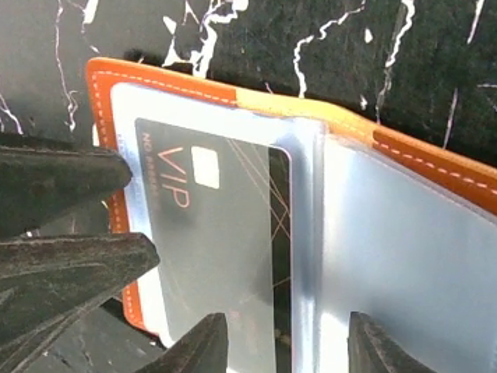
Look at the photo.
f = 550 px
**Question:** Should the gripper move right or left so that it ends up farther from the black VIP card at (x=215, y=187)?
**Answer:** right

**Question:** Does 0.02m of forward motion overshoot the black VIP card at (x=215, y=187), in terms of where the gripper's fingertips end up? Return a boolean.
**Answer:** false

